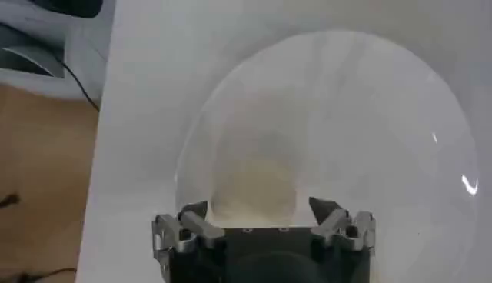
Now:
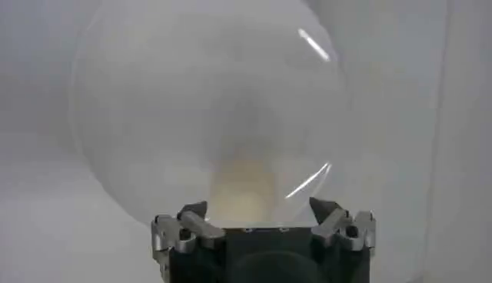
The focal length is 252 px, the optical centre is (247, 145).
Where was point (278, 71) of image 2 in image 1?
[399, 155]
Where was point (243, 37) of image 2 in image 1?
[364, 116]
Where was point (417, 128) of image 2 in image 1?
out of view
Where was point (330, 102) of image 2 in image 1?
[456, 195]
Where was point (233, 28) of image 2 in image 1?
[355, 105]
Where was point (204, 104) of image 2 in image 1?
[311, 189]
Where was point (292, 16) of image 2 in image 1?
[427, 96]
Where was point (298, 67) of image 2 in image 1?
[423, 152]
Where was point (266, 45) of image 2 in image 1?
[389, 126]
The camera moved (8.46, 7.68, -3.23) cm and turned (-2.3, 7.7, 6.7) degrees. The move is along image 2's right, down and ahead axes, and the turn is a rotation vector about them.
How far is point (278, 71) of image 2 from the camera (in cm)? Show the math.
In image 1: (399, 155)
Lens distortion: small
Corrected for the turn = (399, 155) rotated by (2.3, -7.7, -6.7) degrees = (356, 130)
Parallax in x = 356 - 278 = 78 px
Pixels from centre = 356 - 247 = 109 px
Depth = (focal length * move right - pixels from centre * move ahead) / parallax = (252 * 8.46 - 109 * (-3.23)) / 78 = (2131.92 - (-352.07)) / 78 = 2483.99 / 78 = 31.8 cm
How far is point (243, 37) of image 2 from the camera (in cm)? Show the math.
In image 1: (364, 116)
Lens distortion: small
Corrected for the turn = (364, 116) rotated by (2.3, -7.7, -6.7) degrees = (321, 96)
Parallax in x = 321 - 243 = 78 px
Pixels from centre = 321 - 247 = 74 px
Depth = (focal length * move right - pixels from centre * move ahead) / parallax = (252 * 8.46 - 74 * (-3.23)) / 78 = (2131.92 - (-239.02)) / 78 = 2370.94 / 78 = 30.4 cm
